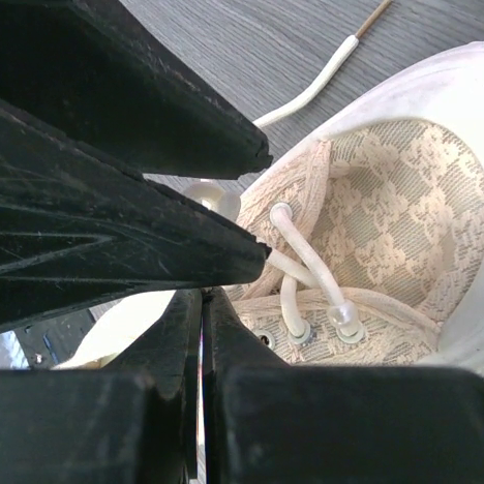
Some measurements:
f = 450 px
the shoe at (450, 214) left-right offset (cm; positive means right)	7.0
